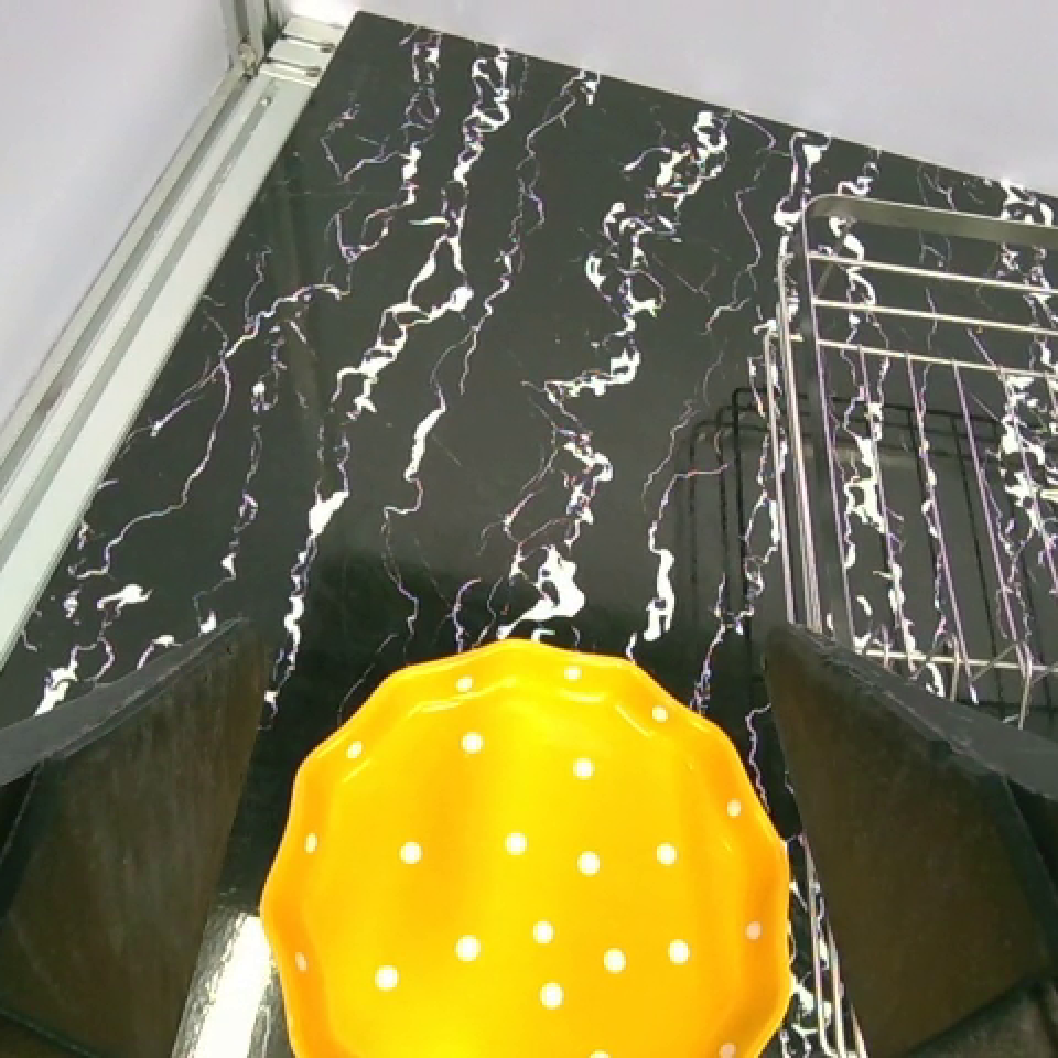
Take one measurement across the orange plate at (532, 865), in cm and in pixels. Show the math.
Real span ≈ 19.2 cm
Edge pixels: (281, 848), (783, 848)
Apparent span = 783 - 281 = 502 px
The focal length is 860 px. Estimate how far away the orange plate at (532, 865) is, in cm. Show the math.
Depth = focal length × real span / apparent span = 860 × 19.2 / 502 = 32.9 cm
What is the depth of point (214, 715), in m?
0.124
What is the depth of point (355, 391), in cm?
47.5
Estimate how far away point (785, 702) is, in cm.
13.9
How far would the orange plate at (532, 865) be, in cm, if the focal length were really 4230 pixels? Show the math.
Depth = focal length × real span / apparent span = 4230 × 19.2 / 502 = 161.8 cm
